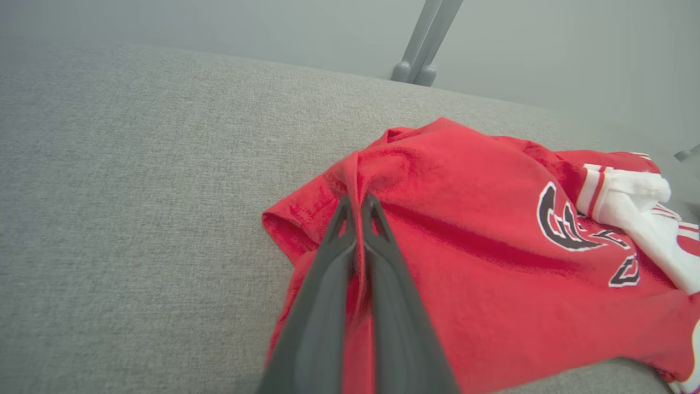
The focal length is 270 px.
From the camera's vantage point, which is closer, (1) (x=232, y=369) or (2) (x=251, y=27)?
(1) (x=232, y=369)

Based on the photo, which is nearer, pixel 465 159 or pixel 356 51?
pixel 465 159

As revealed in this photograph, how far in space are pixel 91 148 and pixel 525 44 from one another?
2.510 ft

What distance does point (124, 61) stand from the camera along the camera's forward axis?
223mm

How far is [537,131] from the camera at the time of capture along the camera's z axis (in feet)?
1.058

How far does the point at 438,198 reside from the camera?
142mm

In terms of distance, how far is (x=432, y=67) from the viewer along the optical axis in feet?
2.063

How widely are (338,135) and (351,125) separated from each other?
0.070ft

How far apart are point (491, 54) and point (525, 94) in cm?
17.3

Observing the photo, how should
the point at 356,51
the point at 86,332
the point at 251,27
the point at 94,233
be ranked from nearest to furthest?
1. the point at 86,332
2. the point at 94,233
3. the point at 251,27
4. the point at 356,51

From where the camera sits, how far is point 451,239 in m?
0.144

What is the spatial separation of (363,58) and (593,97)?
638 mm

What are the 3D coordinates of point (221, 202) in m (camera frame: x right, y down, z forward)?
(-0.078, 0.009, 0.163)

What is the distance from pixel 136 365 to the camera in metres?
0.112

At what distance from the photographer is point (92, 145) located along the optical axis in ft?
0.545

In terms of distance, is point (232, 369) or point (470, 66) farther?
point (470, 66)

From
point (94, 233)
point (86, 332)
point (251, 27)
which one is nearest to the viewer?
point (86, 332)

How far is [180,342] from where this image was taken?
0.120m

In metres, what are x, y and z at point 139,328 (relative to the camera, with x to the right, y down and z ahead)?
(-0.097, 0.065, 0.119)

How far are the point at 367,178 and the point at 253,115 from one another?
129 mm

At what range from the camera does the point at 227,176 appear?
0.175 metres

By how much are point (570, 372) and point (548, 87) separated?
0.743 metres

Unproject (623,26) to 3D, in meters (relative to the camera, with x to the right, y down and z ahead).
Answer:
(0.603, -0.354, 0.542)
